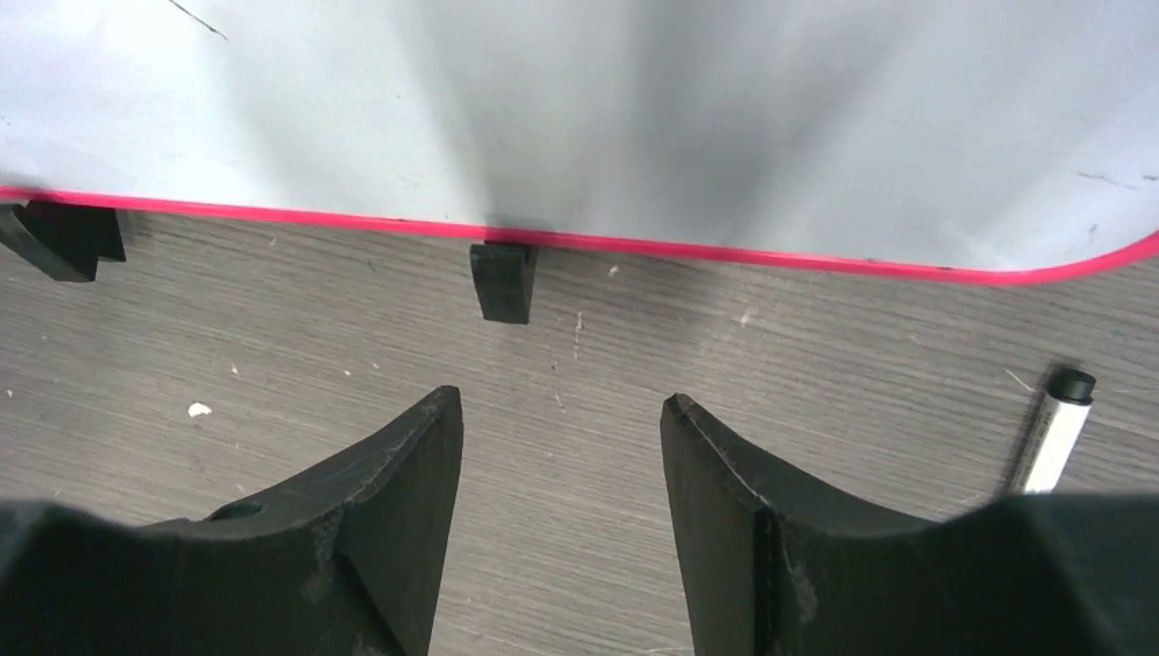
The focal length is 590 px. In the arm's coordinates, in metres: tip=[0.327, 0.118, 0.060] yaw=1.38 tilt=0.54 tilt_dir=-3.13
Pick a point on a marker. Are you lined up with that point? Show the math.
Marker: at (1068, 402)
Going straight down, the gripper lands at: (580, 339)
Gap right in the image ≈ 0.146 m
Gap up in the image ≈ -0.009 m
Image right, in the arm's axes = (cos(yaw), sin(yaw)) = (cos(1.38), sin(1.38)) = (0.190, 0.982)
Image up, in the arm's axes = (-sin(yaw), cos(yaw)) = (-0.982, 0.190)
Move = gap right · image right + gap up · image up = 0.146 · (0.190, 0.982) + (-0.009) · (-0.982, 0.190) = (0.037, 0.142) m
Target = tip + move = (0.327, 0.118) + (0.037, 0.142) = (0.364, 0.260) m
Length of the move = √(0.037² + 0.142²) = 0.147 m
Lined up (within 0.02 m)? 0.147 ≥ 0.02, so no
